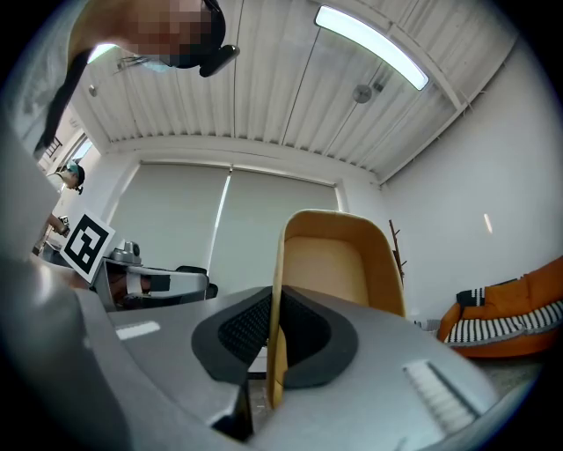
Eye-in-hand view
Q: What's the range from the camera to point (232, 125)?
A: about 1589 mm
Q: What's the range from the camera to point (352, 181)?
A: about 2105 mm
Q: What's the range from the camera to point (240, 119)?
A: about 1514 mm
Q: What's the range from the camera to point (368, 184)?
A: about 2196 mm
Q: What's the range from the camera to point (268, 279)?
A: about 1430 mm
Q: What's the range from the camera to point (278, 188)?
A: about 1969 mm
